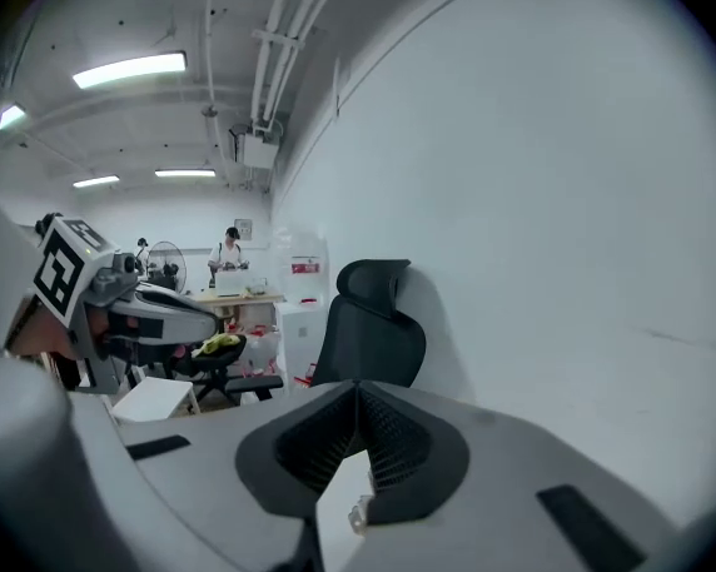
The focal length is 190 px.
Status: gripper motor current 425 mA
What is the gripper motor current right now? 425 mA
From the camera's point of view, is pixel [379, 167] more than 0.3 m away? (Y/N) Y
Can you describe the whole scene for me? This is a wide-angle view of a white-walled workroom with strip lights and pipes along the ceiling. A high-backed office chair stands by the wall on the right, and another gripper-like device with a black-and-white square marker is on the left. In the background, someone stands at a table near a large fan.
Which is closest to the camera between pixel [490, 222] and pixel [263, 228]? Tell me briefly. Pixel [490, 222], it seems.
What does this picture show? It shows a gripper's-eye view of a workroom with an office chair, a second device carrying a printed marker, and someone standing at a table in the back.
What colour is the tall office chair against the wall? The office chair is black.
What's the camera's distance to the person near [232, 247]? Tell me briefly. The camera is 2.62 m from the person near [232, 247].
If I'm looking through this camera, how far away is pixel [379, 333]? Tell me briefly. I'd say 0.55 m.
